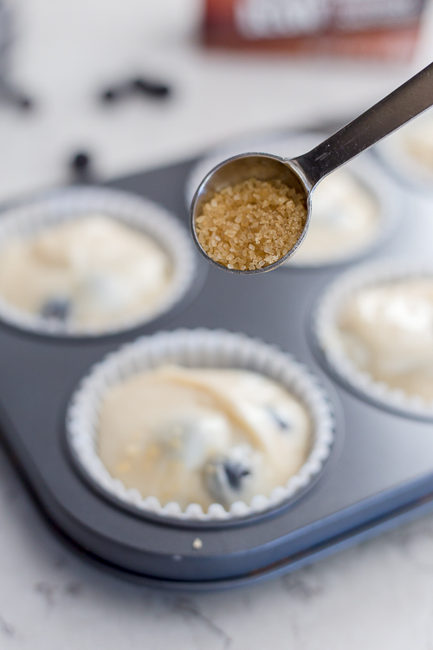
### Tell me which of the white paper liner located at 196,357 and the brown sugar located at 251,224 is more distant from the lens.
white paper liner

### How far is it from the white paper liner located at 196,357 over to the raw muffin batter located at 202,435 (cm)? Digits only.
3.7

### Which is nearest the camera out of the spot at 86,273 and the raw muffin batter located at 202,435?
raw muffin batter located at 202,435

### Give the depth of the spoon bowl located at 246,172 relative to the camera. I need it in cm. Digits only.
25.9

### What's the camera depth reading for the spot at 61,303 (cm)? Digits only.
32.4

